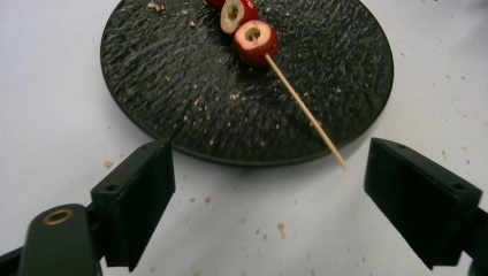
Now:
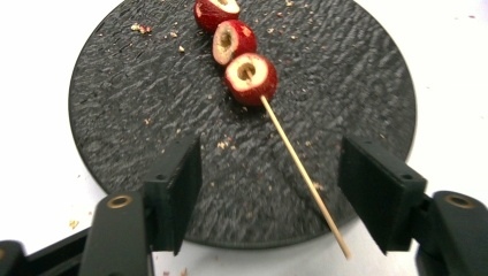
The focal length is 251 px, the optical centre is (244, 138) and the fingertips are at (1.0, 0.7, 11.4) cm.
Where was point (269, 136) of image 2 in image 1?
[273, 90]
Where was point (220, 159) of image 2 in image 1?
[233, 106]
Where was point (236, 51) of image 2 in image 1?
[242, 20]
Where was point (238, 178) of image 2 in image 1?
[250, 120]
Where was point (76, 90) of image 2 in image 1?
[106, 52]
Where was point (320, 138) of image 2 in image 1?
[316, 90]
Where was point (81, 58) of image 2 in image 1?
[107, 27]
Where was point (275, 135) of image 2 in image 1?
[278, 89]
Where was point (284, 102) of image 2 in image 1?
[283, 65]
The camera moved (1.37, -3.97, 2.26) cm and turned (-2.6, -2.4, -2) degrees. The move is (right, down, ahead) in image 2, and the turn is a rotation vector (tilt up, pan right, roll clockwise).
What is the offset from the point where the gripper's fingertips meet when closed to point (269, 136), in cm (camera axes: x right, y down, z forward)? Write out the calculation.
Match in image 1: (273, 90)
Lens distortion: small
Without the rotation = (273, 90) rotated by (2.6, 2.4, 2) degrees = (286, 79)
Disparity in y = 79 - 136 = -57 px
Pixels from centre = 79 - 138 = -59 px
Depth = (focal length × move down - pixels from centre × move ahead) / disparity = (251 × (-3.97) - (-59) × 2.26) / (-57) = (-996.47 - (-133.34)) / (-57) = -863.13 / (-57) = 15.1 cm
Right of the camera = (x - centre x) × depth / focal length = (269 - 244) × 15.1 / 251 = 1.5 cm
Down from the camera = (y - centre y) × depth / focal length = (136 - 138) × 15.1 / 251 = -0.1 cm
Offset = (right, down, depth) - fingertips = (1.5, -0.1, 15.1) - (1.0, 0.7, 11.4) = (0.5, -0.8, 3.7) cm
Would the fingertips close on that exact spot? no
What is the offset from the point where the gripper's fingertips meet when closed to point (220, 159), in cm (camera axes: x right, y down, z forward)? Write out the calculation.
Match in image 1: (233, 106)
Lens distortion: small
Without the rotation = (233, 106) rotated by (2.6, 2.4, 2) degrees = (245, 94)
Disparity in y = 94 - 159 = -65 px
Pixels from centre = 94 - 138 = -44 px
Depth = (focal length × move down - pixels from centre × move ahead) / disparity = (251 × (-3.97) - (-44) × 2.26) / (-65) = (-996.47 - (-99.44)) / (-65) = -897.03 / (-65) = 13.8 cm
Right of the camera = (x - centre x) × depth / focal length = (220 - 244) × 13.8 / 251 = -1.3 cm
Down from the camera = (y - centre y) × depth / focal length = (159 - 138) × 13.8 / 251 = 1.2 cm
Offset = (right, down, depth) - fingertips = (-1.3, 1.2, 13.8) - (1.0, 0.7, 11.4) = (-2.3, 0.5, 2.4) cm
Would the fingertips close on that exact spot? no
